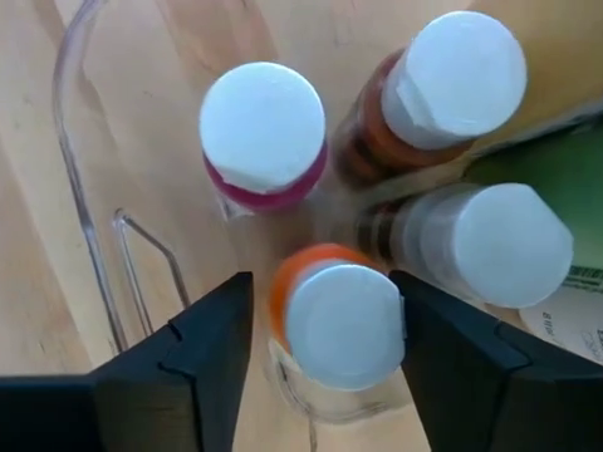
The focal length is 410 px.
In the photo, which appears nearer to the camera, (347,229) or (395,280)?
(395,280)

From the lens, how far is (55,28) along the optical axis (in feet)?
0.579

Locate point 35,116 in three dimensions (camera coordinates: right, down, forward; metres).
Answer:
(-0.118, -0.049, 0.177)

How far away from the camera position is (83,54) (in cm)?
17.7

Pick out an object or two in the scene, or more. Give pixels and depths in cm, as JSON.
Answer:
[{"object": "green bottle label", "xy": [602, 200], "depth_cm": 10.9}]

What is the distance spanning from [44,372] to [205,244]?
0.302ft

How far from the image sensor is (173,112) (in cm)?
17.9

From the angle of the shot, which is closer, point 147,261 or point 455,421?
point 455,421

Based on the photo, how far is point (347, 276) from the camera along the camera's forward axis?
0.081 metres

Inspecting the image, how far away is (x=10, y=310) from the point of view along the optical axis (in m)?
0.177

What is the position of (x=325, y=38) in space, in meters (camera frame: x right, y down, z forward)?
(0.011, -0.084, 0.181)

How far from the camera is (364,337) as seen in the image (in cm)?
8.0

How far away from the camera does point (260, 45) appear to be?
18.0 centimetres

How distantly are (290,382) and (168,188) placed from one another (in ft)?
0.335

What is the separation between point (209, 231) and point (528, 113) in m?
0.128

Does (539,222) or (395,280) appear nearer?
(539,222)

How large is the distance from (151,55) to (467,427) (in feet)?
0.595

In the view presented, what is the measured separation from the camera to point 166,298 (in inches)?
7.08
